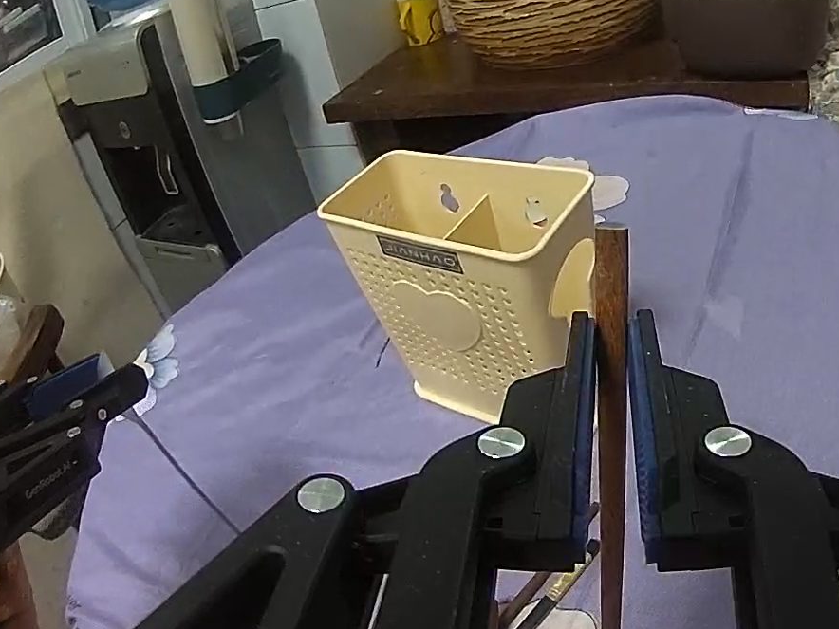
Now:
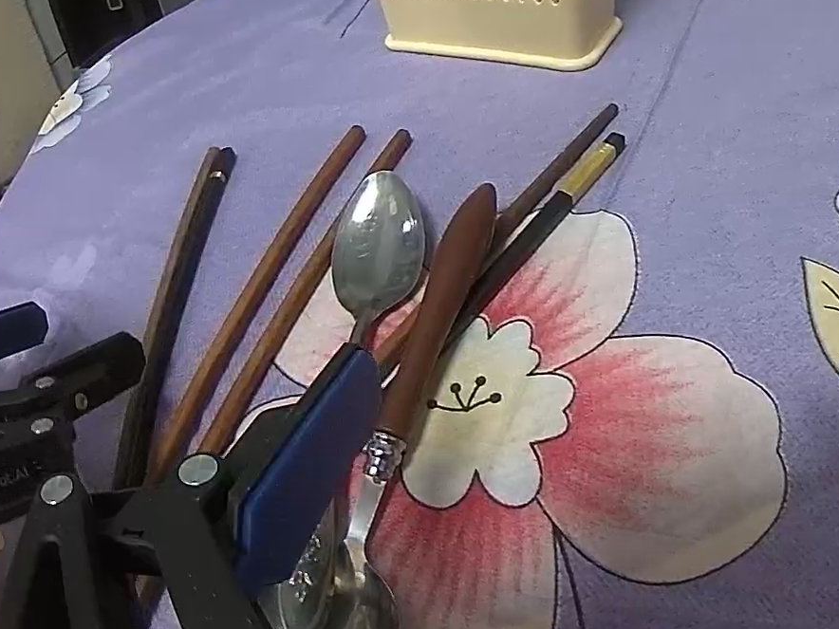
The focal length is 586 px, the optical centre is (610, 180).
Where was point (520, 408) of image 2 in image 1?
out of view
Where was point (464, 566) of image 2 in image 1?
out of view
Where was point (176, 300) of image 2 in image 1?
hidden
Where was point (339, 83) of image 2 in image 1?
[377, 434]
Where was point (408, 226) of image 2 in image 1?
hidden
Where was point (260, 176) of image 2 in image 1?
hidden
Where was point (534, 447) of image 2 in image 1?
out of view
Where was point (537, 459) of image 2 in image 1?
out of view
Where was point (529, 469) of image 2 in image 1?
out of view
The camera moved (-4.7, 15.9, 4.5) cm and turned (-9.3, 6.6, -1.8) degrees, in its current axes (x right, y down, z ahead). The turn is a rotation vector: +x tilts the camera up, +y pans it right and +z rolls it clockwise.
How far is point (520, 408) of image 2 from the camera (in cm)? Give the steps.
Match in image 1: out of view, so can't triangulate
Depth by eye ~ 15.4 cm
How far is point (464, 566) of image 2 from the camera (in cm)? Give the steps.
Match in image 1: out of view, so can't triangulate
Depth by eye ~ 11.8 cm
